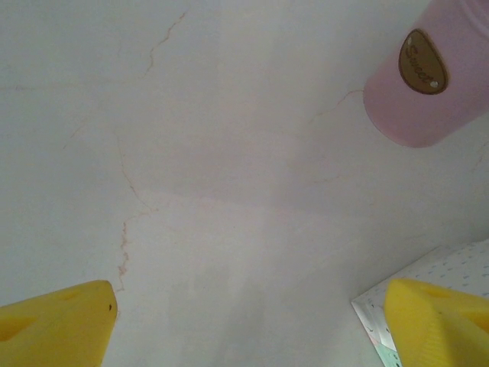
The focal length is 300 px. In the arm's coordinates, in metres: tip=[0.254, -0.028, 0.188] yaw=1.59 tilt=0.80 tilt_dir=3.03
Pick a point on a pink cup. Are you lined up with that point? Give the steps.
Pink cup: pixel (429, 89)
Going straight down, the gripper lands at: (223, 292)
Error right in the image ≈ 0.164 m
Error up in the image ≈ 0.155 m
Image right, in the arm's axes = (cos(yaw), sin(yaw)) = (cos(1.59), sin(1.59)) = (-0.019, 1.000)
Image up, in the arm's axes = (-sin(yaw), cos(yaw)) = (-1.000, -0.019)
Move = error right * image right + error up * image up = 0.164 * (-0.019, 1.000) + 0.155 * (-1.000, -0.019) = (-0.158, 0.161) m
New position = tip + move = (0.254, -0.028) + (-0.158, 0.161) = (0.096, 0.133) m
Distance to move = sqrt((-0.158)^2 + 0.161^2) = 0.226 m
Lined up (within 0.02 m)? 0.226 >= 0.02, so no
